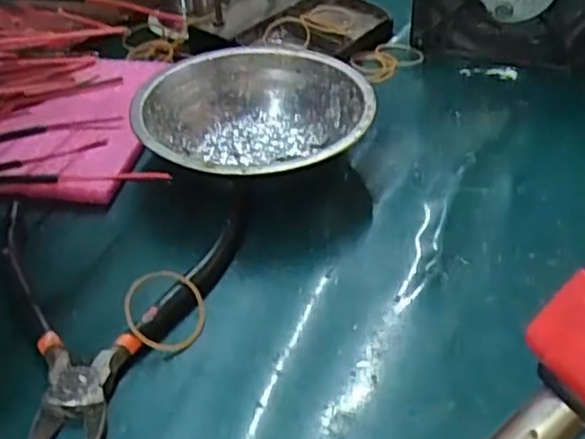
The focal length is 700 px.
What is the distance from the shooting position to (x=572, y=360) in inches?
5.66

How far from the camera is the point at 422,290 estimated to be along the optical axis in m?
0.315

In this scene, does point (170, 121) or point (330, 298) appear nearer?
point (330, 298)

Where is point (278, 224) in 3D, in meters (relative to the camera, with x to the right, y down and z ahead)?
(-0.007, 0.003, 0.350)

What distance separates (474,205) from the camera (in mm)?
367

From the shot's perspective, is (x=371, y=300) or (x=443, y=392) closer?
(x=443, y=392)

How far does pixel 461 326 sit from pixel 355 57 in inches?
9.61

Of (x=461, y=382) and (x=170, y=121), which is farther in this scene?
(x=170, y=121)

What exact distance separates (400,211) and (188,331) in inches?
5.06

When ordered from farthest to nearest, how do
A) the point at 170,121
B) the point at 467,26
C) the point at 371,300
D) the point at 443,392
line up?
1. the point at 467,26
2. the point at 170,121
3. the point at 371,300
4. the point at 443,392

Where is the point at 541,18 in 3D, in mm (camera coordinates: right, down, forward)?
(162, -131, 455)

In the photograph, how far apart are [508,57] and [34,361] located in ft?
1.165

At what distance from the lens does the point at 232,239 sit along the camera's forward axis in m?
0.337

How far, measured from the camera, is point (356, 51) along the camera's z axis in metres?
0.482

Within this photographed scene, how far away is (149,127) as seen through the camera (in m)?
0.370

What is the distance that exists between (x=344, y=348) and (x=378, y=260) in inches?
2.31

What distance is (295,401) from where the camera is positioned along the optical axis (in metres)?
0.272

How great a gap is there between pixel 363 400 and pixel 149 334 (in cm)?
9.2

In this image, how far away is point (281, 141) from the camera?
39.6 centimetres

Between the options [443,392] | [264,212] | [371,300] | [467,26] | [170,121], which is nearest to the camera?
[443,392]

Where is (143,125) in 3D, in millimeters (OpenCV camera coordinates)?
(-77, -49, 359)

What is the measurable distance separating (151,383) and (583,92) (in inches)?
12.79

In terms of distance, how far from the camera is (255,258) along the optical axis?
1.105ft
